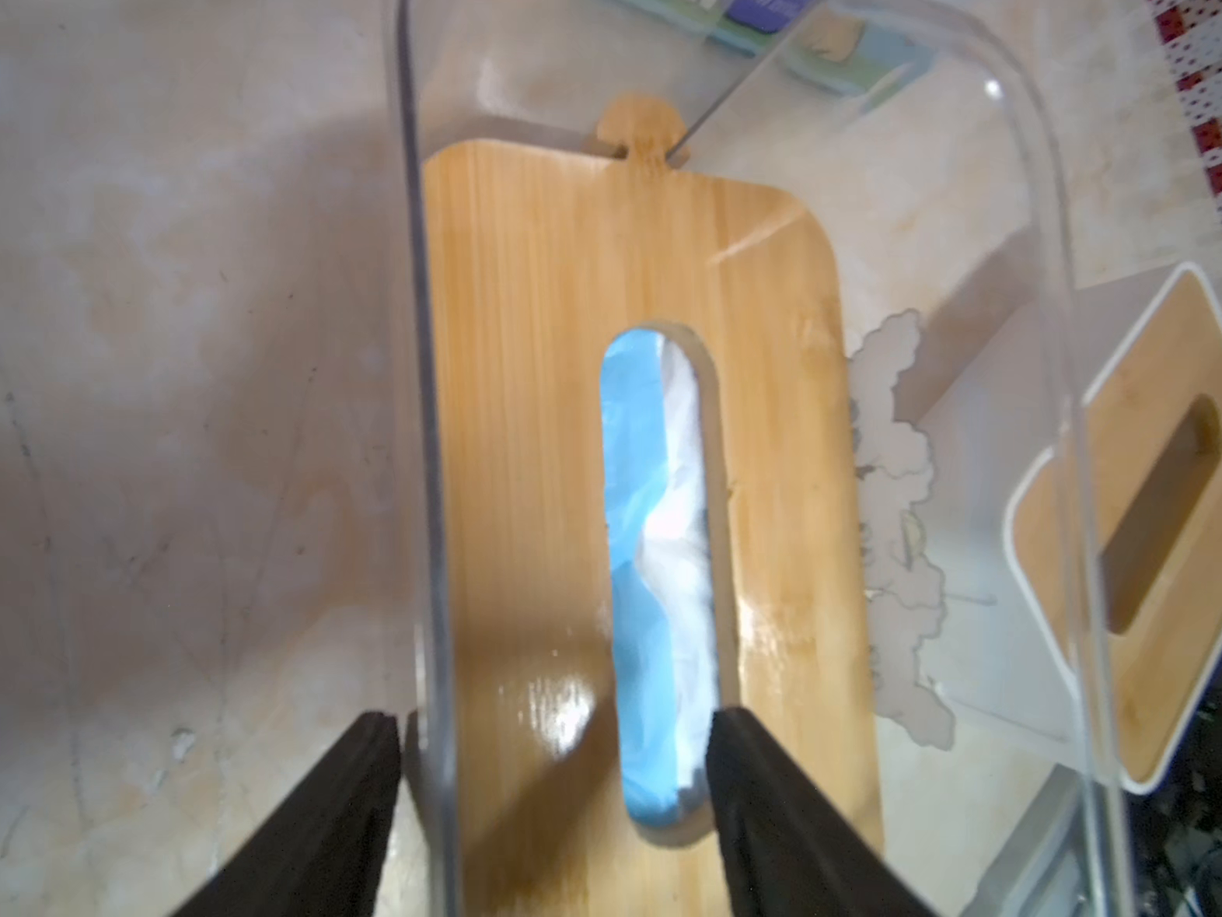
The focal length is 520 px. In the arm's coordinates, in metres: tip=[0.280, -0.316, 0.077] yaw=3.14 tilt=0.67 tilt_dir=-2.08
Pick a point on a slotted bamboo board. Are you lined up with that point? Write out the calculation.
Slotted bamboo board: pixel (575, 247)
Where the gripper would land if lowered straight down: (550, 741)
Gap right in the image ≈ 0.008 m
Gap up in the image ≈ 0.091 m
Image right, in the arm's axes = (cos(yaw), sin(yaw)) = (cos(3.14), sin(3.14)) = (-1.000, 0.002)
Image up, in the arm's axes = (-sin(yaw), cos(yaw)) = (-0.002, -1.000)
Move = gap right × image right + gap up × image up = 0.008 × (-1.000, 0.002) + 0.091 × (-0.002, -1.000) = (-0.008, -0.091) m
Goal = tip + move = (0.280, -0.316) + (-0.008, -0.091) = (0.272, -0.407) m
Distance to move = √((-0.008)² + (-0.091)²) = 0.091 m
Lined up (within 0.02 m)? 0.091 ≥ 0.02, so no
